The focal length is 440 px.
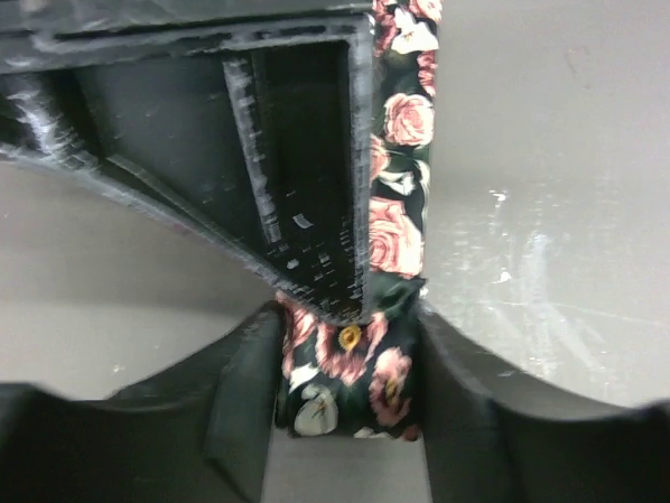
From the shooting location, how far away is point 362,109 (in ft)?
0.272

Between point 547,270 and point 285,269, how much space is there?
0.097 meters

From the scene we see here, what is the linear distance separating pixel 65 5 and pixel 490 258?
0.135m

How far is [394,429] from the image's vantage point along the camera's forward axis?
4.77 inches

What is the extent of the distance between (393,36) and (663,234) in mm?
120

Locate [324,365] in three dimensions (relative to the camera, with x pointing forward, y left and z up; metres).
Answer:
(0.124, 0.003, -0.032)

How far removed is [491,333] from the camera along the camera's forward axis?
14.9cm

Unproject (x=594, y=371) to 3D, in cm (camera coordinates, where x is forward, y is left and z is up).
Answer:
(14.6, -8.8, -4.1)

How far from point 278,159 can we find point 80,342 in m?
0.112

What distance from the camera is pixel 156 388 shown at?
0.254 ft

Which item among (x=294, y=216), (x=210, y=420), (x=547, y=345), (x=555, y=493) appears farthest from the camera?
(x=547, y=345)

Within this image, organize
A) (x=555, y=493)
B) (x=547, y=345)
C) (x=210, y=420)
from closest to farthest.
(x=555, y=493) < (x=210, y=420) < (x=547, y=345)

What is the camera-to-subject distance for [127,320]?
15.4cm

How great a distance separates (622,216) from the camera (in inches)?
6.06

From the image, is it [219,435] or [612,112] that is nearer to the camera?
[219,435]

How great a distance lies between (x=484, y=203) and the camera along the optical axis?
0.513 feet

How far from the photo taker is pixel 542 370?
14.7 centimetres

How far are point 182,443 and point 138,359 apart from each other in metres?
0.103

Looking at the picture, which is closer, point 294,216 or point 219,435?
point 219,435

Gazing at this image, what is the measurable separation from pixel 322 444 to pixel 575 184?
0.128 meters

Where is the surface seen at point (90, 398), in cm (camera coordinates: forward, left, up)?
(15.3, 8.6, -5.2)

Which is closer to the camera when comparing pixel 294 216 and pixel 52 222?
pixel 294 216

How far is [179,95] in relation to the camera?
8.2 cm
